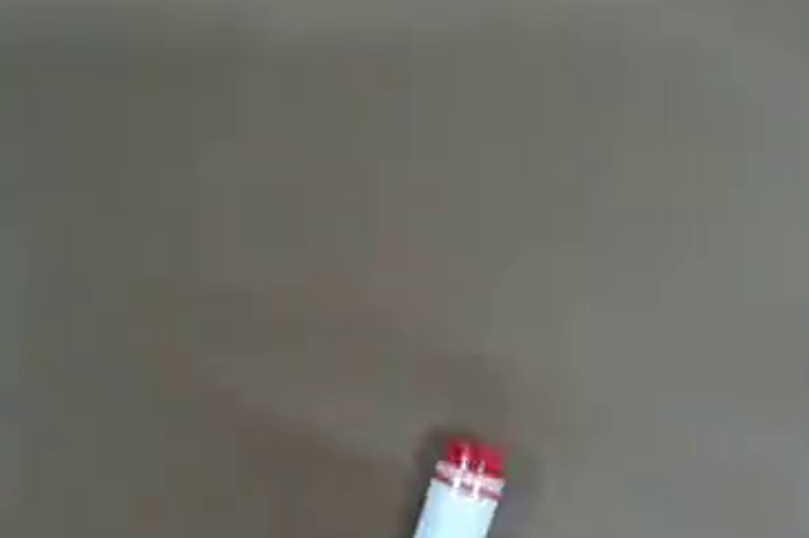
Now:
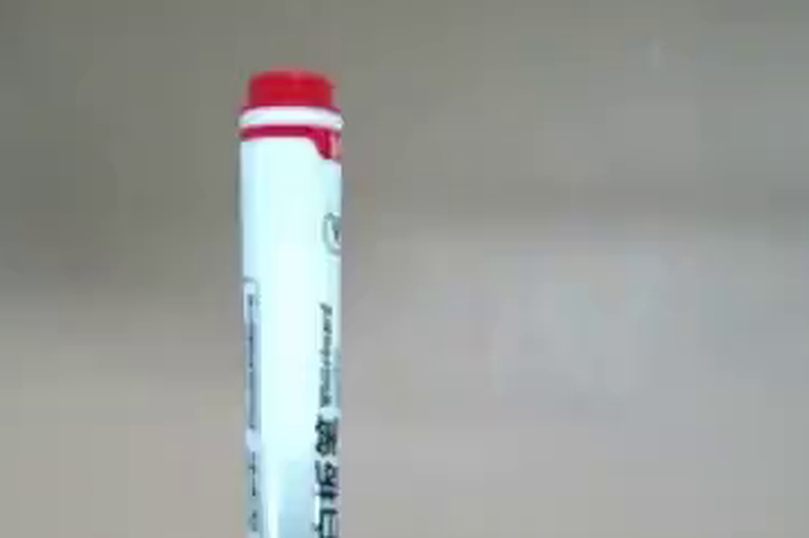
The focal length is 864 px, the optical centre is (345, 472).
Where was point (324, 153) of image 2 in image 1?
moved
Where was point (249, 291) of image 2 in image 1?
moved
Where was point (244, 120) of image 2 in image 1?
moved
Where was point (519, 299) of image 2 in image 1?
out of view
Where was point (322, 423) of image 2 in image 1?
moved
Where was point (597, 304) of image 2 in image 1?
out of view
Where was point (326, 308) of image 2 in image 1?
moved
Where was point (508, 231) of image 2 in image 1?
out of view
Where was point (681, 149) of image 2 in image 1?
out of view
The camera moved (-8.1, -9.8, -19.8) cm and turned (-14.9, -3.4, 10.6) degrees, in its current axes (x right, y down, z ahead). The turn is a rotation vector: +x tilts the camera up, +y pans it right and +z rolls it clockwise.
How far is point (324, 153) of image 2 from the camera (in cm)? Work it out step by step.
Same point in image 1: it moved, so can't triangulate
Depth ≈ 11.4 cm
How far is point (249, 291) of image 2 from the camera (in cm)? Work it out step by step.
Same point in image 1: it moved, so can't triangulate
Depth ≈ 12.0 cm
